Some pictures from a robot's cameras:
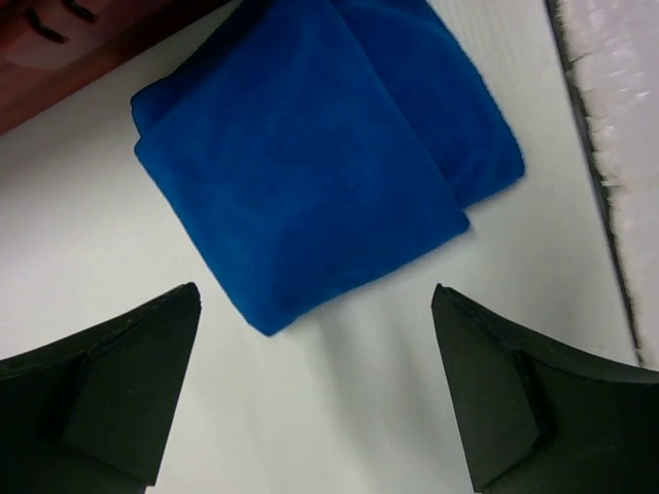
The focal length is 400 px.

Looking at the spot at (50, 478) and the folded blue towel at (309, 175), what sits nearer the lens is the spot at (50, 478).
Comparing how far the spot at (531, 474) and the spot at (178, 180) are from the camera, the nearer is the spot at (531, 474).
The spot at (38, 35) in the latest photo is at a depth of 0.156 meters.
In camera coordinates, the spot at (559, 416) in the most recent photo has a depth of 0.068 meters.
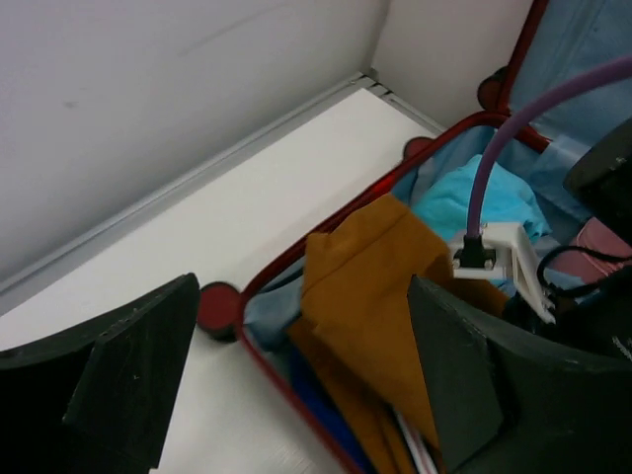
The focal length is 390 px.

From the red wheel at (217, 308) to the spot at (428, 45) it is 0.538 meters.
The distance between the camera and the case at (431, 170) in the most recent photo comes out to 0.443 meters.
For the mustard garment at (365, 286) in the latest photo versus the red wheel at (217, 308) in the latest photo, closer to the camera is the mustard garment.
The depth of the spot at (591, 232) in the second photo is 0.355 meters.
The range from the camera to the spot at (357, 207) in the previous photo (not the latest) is 0.201 meters.
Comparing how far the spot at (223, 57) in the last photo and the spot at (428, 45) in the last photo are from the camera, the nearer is the spot at (223, 57) in the last photo.
